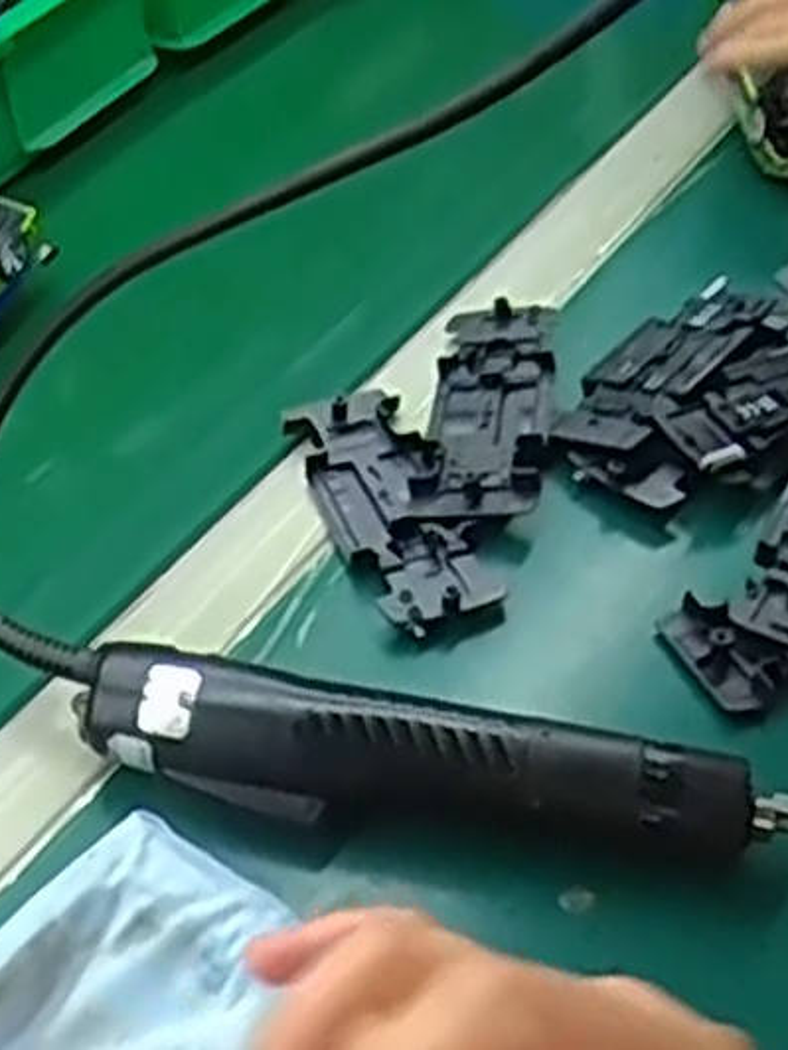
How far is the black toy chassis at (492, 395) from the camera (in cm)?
56.2
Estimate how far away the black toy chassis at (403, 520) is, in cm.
53.3
